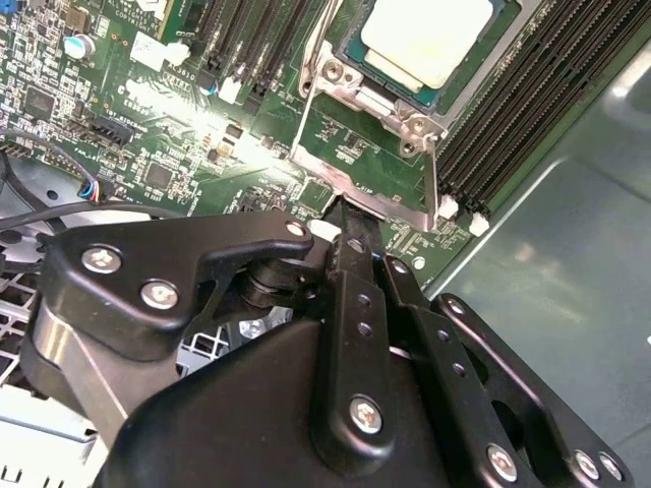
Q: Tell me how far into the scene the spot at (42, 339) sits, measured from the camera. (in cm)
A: 7.0 centimeters
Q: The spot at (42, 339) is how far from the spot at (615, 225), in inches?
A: 7.3 inches
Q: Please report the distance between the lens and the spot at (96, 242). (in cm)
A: 7.2 centimeters
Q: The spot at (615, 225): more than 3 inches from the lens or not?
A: Yes
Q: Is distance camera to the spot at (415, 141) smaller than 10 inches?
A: Yes
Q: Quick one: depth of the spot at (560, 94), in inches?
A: 7.3 inches
